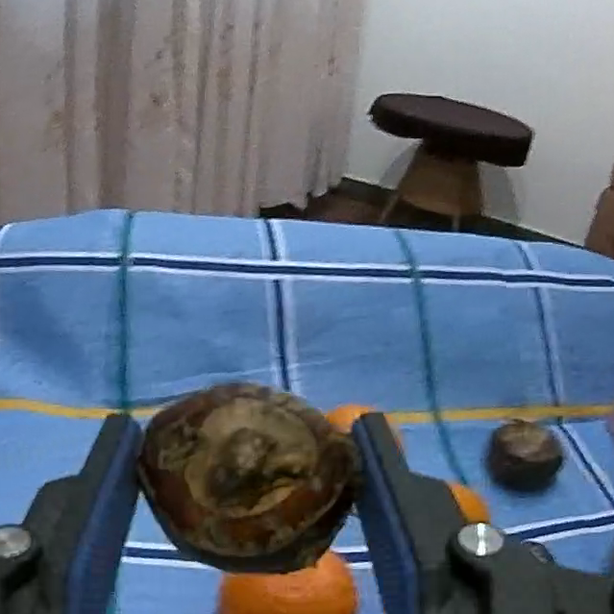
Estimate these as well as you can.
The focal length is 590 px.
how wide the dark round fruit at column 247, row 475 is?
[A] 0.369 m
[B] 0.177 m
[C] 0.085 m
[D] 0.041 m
D
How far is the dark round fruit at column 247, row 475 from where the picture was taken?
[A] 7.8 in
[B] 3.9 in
B
